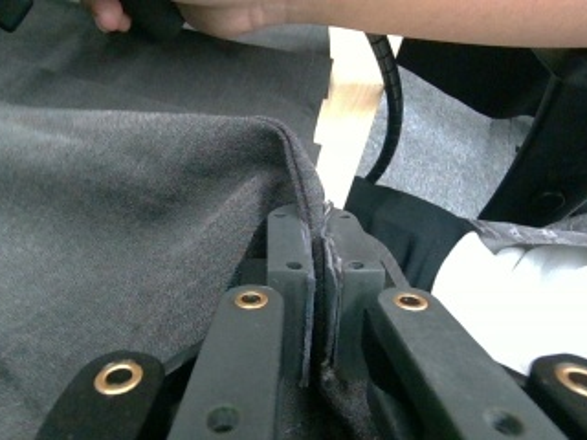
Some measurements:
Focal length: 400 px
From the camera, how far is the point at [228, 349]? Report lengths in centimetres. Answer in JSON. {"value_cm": 6.0}
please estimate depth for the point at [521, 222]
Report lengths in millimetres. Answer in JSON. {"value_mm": 379}
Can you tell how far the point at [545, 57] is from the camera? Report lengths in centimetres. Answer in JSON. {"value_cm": 23.6}
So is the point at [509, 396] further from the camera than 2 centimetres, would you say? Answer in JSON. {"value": true}
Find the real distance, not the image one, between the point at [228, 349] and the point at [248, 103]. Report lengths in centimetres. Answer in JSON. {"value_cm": 18.3}
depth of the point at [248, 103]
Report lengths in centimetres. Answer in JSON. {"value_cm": 22.1}
